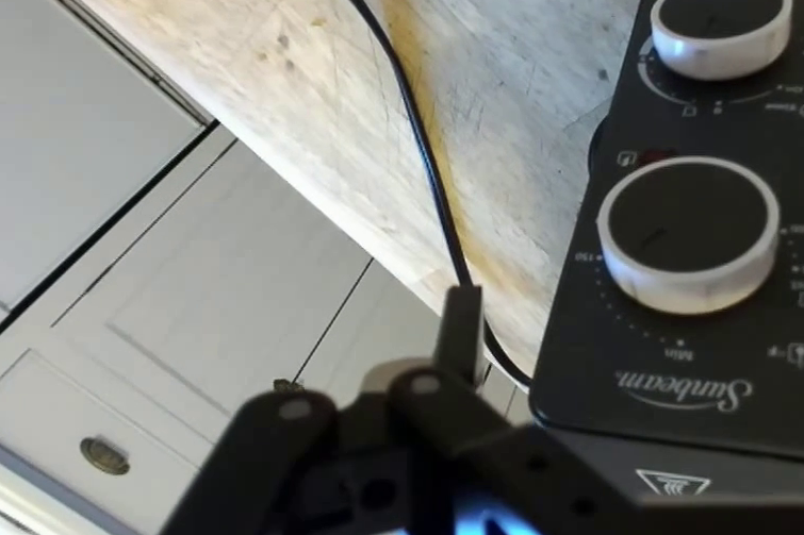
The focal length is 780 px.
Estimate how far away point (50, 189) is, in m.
1.222
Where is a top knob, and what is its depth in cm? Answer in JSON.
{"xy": [724, 14], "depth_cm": 23.7}
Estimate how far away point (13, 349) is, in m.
1.110
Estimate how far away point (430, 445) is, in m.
0.103
